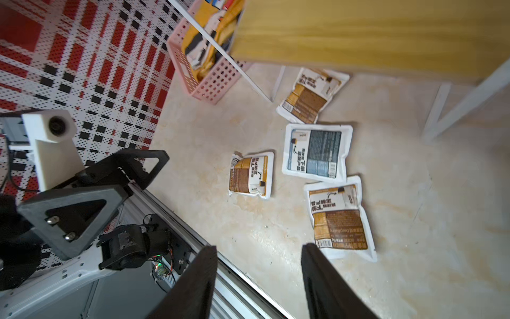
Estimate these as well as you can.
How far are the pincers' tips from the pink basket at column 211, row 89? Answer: 443 mm.
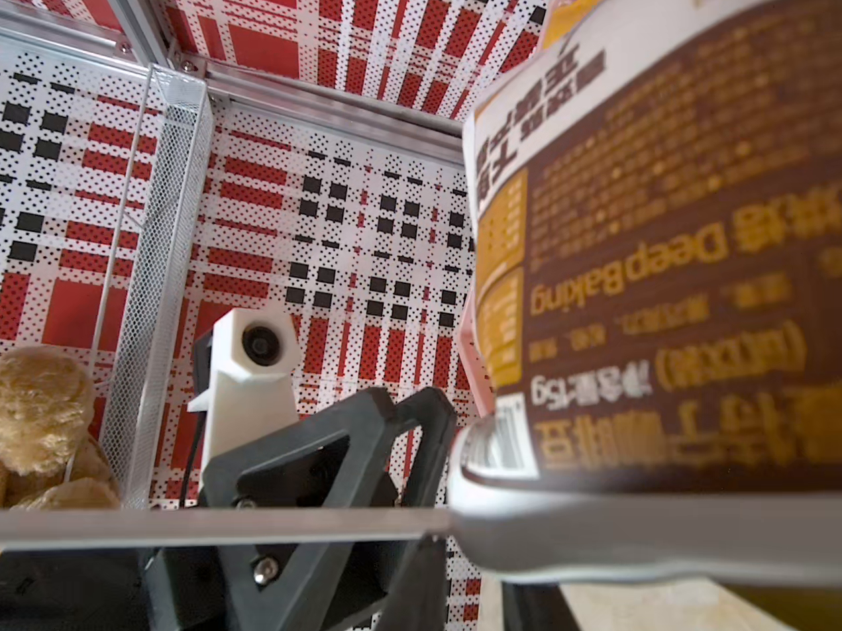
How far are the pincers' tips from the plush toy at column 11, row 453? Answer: 443 mm.
